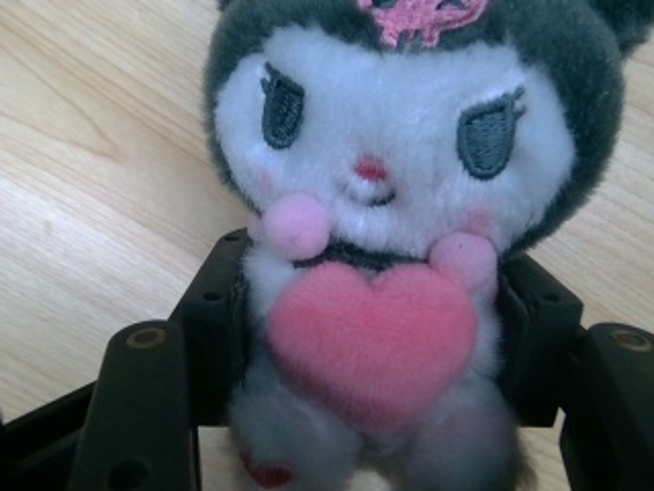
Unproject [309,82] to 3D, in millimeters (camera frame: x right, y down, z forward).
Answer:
(-3, -24, 65)

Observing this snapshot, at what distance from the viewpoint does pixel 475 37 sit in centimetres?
6.1

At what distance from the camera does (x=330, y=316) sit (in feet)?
0.226

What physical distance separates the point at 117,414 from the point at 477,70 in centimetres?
6.5

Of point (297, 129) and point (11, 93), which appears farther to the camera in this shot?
point (11, 93)

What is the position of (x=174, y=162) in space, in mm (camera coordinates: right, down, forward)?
(-45, -24, 130)

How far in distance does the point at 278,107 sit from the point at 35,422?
59 millimetres

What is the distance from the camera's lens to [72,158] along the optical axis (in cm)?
12.8

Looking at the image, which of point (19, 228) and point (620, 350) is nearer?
point (620, 350)

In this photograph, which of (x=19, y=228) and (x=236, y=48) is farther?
(x=19, y=228)

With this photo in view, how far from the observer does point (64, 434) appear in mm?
66

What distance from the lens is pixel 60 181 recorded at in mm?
128

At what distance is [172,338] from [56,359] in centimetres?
8.4

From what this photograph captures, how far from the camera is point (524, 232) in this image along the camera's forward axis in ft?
0.239

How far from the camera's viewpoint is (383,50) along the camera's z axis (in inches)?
2.45

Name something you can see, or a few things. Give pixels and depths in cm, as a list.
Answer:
- plush toy (403,205): 7.0 cm

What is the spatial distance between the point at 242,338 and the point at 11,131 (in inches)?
4.06

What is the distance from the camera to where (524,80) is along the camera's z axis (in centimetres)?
6.2
